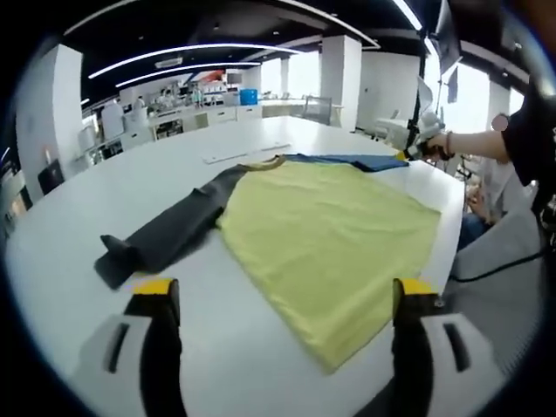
What depth does the camera see the spot at [355, 105] at?
A: 1024.0 cm
B: 371.1 cm
C: 616.5 cm
D: 1700.9 cm
B
What depth does the camera see the spot at [241, 268] at?
A: 12.3 cm
B: 6.8 cm
C: 22.2 cm
C
What depth does the camera see the spot at [219, 119] at?
A: 215.6 cm
B: 324.8 cm
C: 489.3 cm
A
What depth does the camera see the spot at [171, 315] at?
A: 61.4 cm
B: 14.2 cm
C: 29.6 cm
D: 6.8 cm
D
What depth does the camera see the spot at [400, 122] at?
A: 100.7 cm
B: 71.9 cm
C: 141.1 cm
D: 197.7 cm
D
What depth does the camera see the spot at [426, 127] at?
A: 61.7 cm
B: 35.2 cm
B
